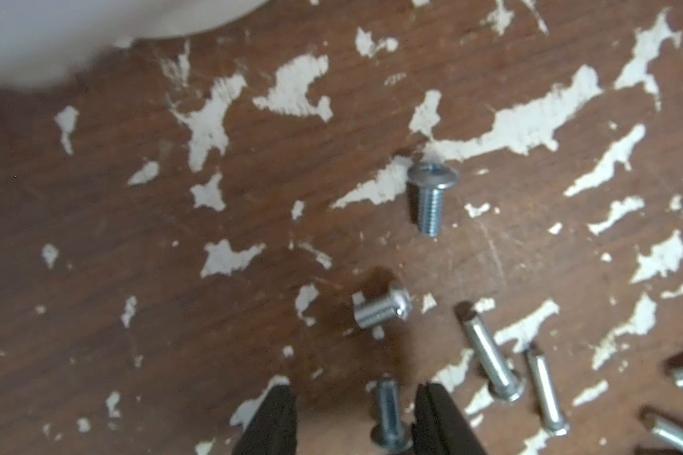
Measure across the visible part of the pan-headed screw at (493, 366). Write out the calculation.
Actual size ≈ 2.4 cm
Opposite edges: (461, 320), (516, 399)
Size in the image = sqrt((516 - 461)^2 + (399 - 320)^2) = 96 px
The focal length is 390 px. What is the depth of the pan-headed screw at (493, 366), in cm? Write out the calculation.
Depth = focal length * actual size / size in the image = 390 * 2.4 / 96 = 9.8 cm
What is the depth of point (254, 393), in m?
0.100
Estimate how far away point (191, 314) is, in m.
0.094
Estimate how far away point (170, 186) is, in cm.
8.7
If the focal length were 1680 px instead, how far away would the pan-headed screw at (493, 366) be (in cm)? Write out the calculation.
Depth = focal length * actual size / size in the image = 1680 * 2.4 / 96 = 42.0 cm
